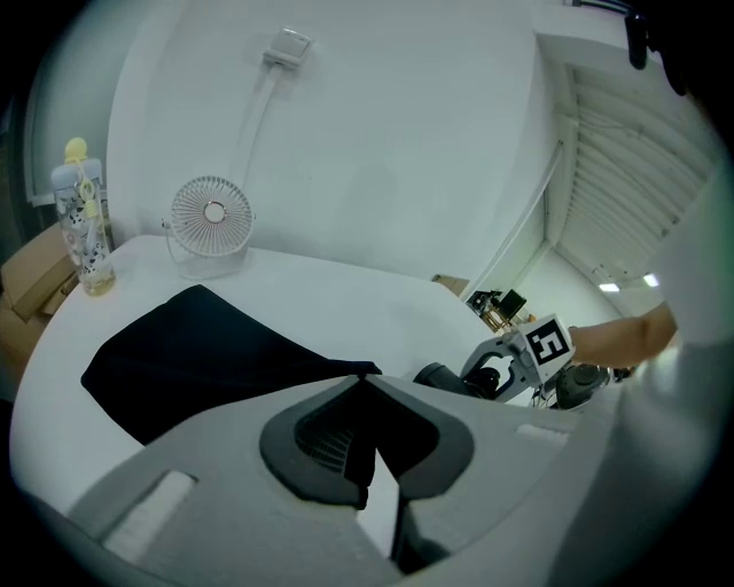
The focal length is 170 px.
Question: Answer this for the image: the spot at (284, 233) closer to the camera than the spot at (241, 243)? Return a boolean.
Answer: false

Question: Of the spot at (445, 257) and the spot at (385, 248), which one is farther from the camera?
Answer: The spot at (445, 257) sits farther back.

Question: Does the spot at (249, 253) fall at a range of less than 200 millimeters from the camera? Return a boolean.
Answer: false

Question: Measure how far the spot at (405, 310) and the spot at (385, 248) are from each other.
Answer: Looks like 343 millimeters.

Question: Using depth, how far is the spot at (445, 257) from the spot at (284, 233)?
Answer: I get 887 millimeters.

